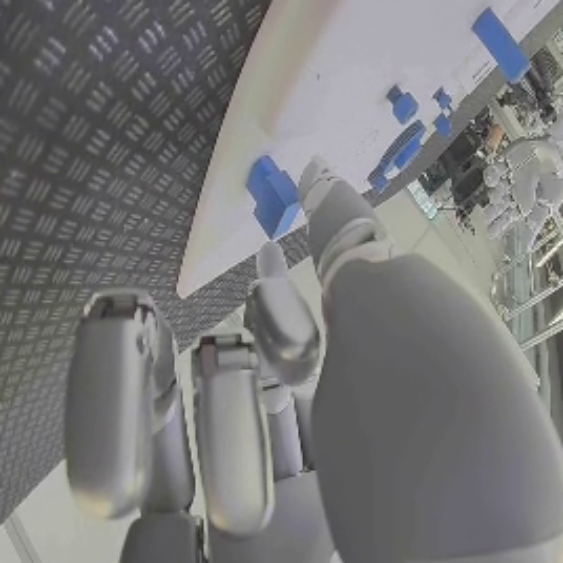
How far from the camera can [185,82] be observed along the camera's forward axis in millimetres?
79

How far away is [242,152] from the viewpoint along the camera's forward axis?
0.115 metres

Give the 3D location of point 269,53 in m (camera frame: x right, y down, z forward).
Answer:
(-0.006, -0.057, 0.081)

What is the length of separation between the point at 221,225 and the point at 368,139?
129mm

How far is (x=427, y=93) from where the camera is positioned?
20.8 cm

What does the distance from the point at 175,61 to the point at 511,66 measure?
16.5cm

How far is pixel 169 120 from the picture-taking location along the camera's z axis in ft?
0.282

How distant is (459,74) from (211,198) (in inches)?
9.39

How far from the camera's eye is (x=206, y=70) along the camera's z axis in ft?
0.265

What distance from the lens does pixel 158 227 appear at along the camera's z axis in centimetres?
12.4

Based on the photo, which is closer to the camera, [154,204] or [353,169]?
[154,204]

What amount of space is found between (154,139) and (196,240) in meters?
0.062

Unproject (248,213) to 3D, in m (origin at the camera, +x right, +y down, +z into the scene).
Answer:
(-0.019, -0.031, 0.165)

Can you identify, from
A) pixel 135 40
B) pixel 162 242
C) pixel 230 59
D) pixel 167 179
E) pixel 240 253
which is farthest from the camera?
pixel 240 253

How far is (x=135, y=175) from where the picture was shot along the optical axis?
9.2 cm

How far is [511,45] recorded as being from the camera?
10.2cm

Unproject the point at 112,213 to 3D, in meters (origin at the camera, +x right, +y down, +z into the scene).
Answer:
(-0.062, -0.020, 0.096)

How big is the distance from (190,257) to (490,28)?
0.650 ft

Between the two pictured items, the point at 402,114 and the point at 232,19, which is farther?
the point at 402,114

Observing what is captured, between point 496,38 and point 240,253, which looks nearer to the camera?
point 496,38

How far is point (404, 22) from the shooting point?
8.6 cm

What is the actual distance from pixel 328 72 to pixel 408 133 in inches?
7.94

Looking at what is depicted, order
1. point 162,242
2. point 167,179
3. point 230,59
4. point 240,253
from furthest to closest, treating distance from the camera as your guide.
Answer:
point 240,253
point 162,242
point 167,179
point 230,59
